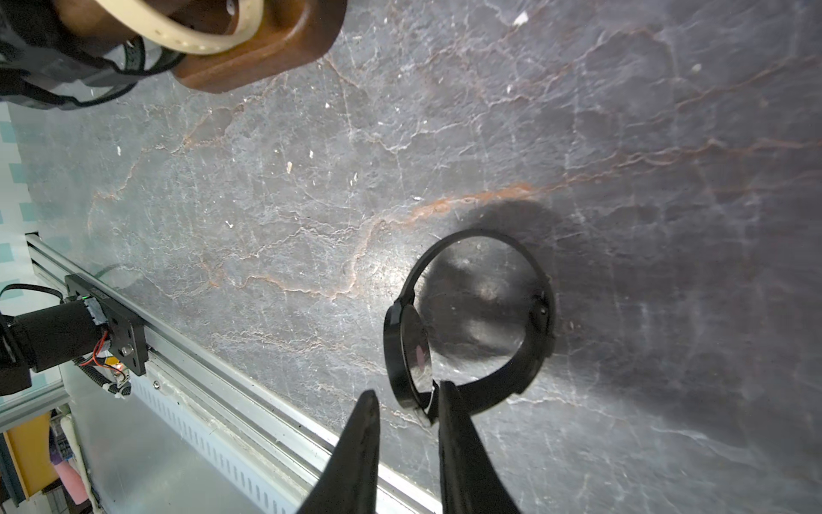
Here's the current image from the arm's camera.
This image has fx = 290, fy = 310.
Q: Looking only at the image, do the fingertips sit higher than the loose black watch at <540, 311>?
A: no
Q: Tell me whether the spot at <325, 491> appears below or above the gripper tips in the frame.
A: below
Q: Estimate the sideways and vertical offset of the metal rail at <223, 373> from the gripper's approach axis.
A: 0.166 m left; 0.123 m down
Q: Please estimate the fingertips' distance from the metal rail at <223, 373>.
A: about 0.240 m
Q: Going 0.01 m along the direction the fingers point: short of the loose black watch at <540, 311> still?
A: yes
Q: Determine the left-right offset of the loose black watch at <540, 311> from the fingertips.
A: 0.051 m right
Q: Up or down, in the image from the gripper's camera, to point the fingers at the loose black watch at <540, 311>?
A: up
